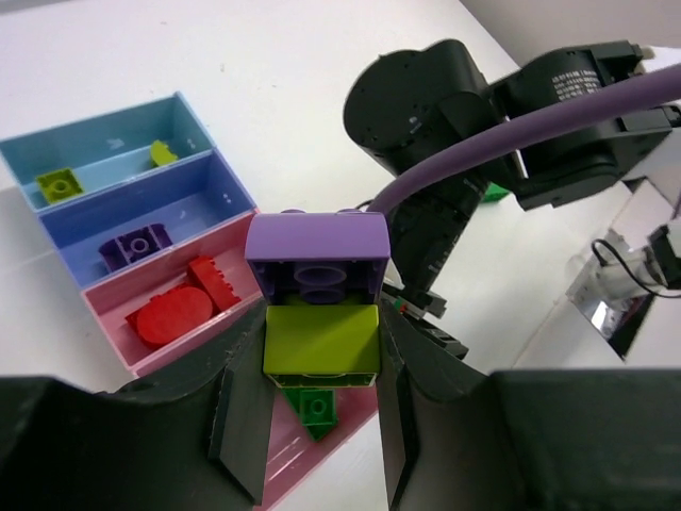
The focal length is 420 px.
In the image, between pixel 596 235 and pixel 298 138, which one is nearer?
pixel 298 138

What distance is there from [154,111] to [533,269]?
1.773 feet

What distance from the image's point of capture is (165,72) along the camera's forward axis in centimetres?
51.3

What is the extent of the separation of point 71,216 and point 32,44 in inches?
9.95

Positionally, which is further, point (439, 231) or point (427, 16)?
point (427, 16)

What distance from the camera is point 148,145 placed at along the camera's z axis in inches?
18.22

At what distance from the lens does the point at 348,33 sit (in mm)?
670

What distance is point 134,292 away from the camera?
38.8 centimetres

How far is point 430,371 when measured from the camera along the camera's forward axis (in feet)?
0.269

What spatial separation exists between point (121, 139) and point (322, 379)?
40.9 centimetres

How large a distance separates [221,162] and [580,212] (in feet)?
1.999

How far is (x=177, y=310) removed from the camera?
0.356 m

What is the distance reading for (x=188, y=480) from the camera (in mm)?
65

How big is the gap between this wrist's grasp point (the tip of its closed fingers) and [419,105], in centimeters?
11.4

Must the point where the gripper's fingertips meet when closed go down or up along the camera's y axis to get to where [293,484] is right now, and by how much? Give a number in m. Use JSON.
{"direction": "down", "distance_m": 0.165}

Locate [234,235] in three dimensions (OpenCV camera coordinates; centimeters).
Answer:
(-11.2, -2.1, 42.6)

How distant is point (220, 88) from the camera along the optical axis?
0.535m

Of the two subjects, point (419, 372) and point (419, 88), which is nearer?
point (419, 372)

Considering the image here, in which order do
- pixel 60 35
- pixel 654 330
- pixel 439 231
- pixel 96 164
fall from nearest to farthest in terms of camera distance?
pixel 439 231, pixel 96 164, pixel 60 35, pixel 654 330

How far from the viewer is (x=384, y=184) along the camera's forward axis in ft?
1.884

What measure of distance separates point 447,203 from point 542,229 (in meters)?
0.466

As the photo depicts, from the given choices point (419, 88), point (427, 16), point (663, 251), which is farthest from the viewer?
point (427, 16)

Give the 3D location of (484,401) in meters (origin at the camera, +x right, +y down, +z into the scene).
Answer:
(0.014, 0.014, 0.040)

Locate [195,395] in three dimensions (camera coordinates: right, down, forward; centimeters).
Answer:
(-2.4, 2.2, 6.6)

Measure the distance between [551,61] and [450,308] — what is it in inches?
13.99

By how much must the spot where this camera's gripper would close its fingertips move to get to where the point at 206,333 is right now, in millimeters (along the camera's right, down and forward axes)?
(-112, 49, 210)

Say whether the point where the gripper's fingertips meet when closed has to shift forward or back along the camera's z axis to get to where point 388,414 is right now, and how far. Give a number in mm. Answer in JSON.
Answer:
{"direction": "back", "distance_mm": 52}
